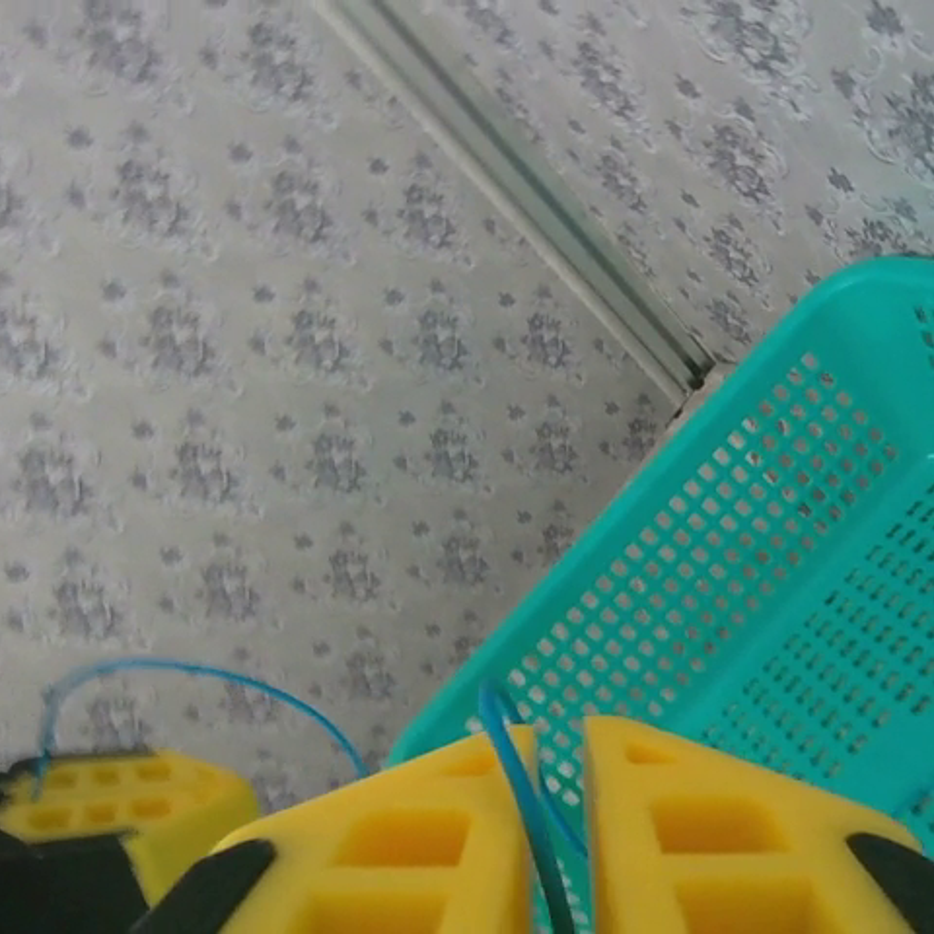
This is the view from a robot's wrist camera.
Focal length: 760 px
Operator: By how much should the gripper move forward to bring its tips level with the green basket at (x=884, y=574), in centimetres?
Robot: roughly 24.1 cm
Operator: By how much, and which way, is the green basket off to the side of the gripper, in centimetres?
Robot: 16.2 cm right
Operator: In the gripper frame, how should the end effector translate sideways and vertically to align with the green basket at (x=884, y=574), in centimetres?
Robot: 16.2 cm right / 13.2 cm down
